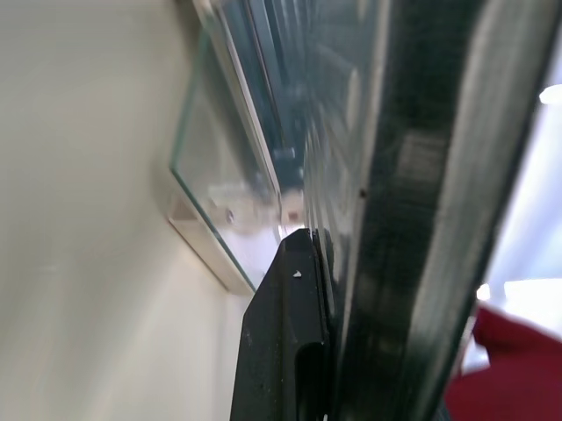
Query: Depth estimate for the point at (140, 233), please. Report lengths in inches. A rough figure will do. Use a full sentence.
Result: Along the camera's viewing axis, the point at (140, 233) is 7 inches out.
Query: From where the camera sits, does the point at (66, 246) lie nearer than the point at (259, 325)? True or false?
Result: False
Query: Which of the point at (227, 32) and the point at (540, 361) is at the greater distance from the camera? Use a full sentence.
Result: Looking at the point at (227, 32) and the point at (540, 361), the one further back is the point at (540, 361).
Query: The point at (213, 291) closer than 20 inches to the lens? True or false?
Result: True
